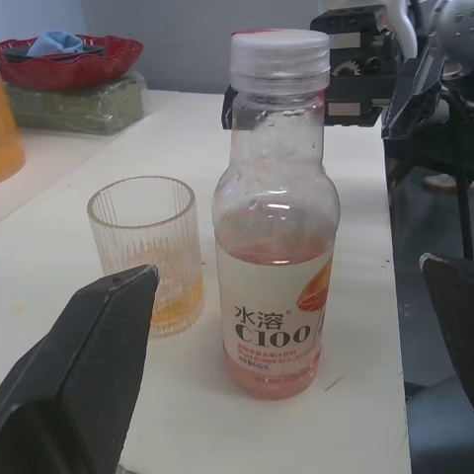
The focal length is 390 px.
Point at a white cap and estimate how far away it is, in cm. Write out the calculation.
Position in the image: (273, 61)
Endpoints: (231, 62), (329, 62)
Size in pixels = 329 − 231 = 98 px
True size ≈ 3.8 cm
Depth = focal length × true size / size in pixels = 390 × 3.8 / 98 = 15.1 cm
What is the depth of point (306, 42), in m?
0.140
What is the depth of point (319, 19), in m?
0.213
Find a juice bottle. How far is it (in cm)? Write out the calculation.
Position in the image: (276, 199)
Endpoints: (213, 214), (339, 214)
Size in pixels = 339 − 213 = 126 px
True size ≈ 5.9 cm
Depth = focal length × true size / size in pixels = 390 × 5.9 / 126 = 18.3 cm
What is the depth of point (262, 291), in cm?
18.8
